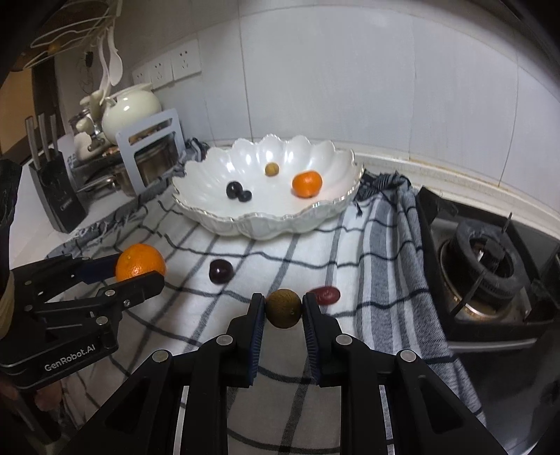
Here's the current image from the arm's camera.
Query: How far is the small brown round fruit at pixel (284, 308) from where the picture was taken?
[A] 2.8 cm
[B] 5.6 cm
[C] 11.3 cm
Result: C
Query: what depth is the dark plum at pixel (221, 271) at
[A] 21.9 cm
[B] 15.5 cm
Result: A
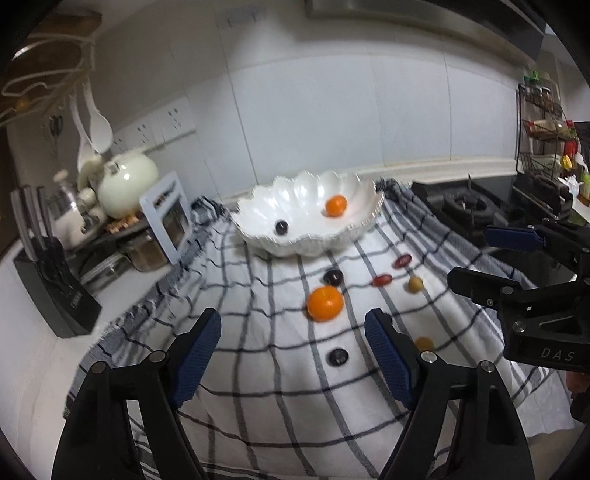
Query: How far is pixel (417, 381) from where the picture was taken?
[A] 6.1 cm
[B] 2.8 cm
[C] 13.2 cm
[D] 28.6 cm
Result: A
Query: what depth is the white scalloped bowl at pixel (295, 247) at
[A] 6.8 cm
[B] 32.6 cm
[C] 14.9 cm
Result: B
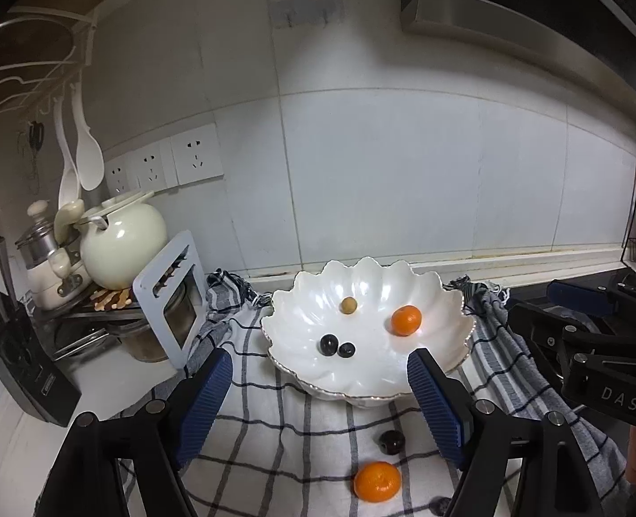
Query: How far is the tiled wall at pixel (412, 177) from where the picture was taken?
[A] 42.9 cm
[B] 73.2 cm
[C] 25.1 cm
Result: A
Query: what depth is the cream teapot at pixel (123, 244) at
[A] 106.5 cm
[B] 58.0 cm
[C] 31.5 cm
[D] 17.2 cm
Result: C
